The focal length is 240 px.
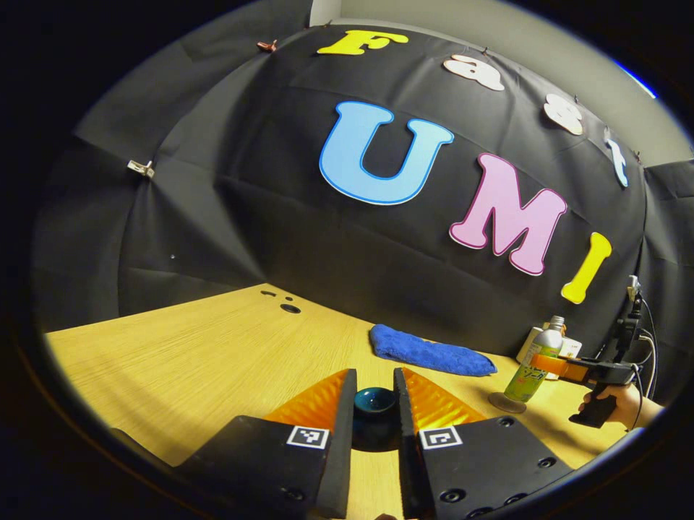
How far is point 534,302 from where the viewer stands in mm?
550

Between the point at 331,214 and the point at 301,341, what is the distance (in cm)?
37.4

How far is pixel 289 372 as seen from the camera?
0.958 feet

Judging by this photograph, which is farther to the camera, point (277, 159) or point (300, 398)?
point (277, 159)

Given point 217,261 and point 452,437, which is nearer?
point 452,437

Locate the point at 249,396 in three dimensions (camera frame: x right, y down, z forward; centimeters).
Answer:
(-11.8, 17.3, 20.5)

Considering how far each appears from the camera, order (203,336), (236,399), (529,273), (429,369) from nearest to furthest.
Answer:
(236,399), (203,336), (429,369), (529,273)

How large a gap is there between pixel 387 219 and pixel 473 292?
344mm

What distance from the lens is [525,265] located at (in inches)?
21.19

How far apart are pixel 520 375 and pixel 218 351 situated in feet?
1.619

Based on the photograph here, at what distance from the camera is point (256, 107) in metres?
0.535

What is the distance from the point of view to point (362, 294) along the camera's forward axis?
65.3 centimetres

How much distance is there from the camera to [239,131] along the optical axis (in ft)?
1.796

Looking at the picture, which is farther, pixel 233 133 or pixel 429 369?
pixel 233 133

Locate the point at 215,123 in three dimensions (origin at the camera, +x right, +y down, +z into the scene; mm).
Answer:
(-409, -457, 486)

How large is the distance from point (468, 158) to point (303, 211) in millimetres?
499

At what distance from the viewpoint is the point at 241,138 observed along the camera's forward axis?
0.556 meters

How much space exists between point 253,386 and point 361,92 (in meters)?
0.822

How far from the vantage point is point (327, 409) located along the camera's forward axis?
87 mm

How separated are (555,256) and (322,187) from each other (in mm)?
758

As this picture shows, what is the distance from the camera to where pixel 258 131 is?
0.561m

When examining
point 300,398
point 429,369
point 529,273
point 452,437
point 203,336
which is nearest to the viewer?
point 452,437

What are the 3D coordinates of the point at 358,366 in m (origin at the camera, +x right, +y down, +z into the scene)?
(0.017, 0.218, 0.377)
